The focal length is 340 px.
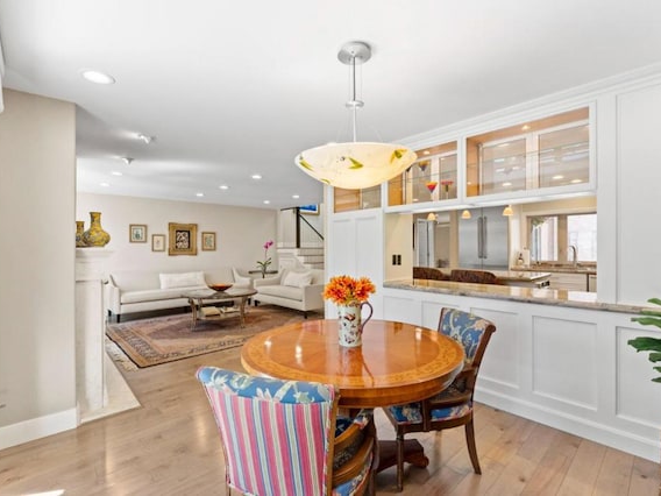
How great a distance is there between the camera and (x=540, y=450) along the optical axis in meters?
2.26

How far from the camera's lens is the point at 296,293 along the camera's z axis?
6335 mm

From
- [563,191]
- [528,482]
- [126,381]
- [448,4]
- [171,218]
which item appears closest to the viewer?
[448,4]

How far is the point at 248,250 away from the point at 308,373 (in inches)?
303

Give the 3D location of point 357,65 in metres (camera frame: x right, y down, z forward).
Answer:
(0.16, -1.08, 2.02)

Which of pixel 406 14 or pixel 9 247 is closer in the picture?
pixel 406 14

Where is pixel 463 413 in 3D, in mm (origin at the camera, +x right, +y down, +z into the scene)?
(730, 913, 1905)

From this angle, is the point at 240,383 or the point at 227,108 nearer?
the point at 240,383

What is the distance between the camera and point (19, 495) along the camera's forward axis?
5.79 feet

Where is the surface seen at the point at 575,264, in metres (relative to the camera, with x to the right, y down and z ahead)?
(3.99, 0.28, 5.73)

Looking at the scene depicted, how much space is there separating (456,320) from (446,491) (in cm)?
95

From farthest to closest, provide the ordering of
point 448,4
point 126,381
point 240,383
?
point 126,381, point 448,4, point 240,383

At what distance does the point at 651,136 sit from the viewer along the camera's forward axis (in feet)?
7.28

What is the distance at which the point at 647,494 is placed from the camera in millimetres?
1875

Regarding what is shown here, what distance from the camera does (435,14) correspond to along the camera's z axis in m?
1.58

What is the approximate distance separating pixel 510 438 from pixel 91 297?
3295 mm

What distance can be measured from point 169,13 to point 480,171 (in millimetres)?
2551

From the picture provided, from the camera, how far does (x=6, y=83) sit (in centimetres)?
212

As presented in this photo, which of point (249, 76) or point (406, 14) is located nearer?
point (406, 14)

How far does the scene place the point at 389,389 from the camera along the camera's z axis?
1.34m

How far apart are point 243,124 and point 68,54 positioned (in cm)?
132

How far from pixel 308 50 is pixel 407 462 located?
8.02 ft

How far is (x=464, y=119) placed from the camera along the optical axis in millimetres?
2938
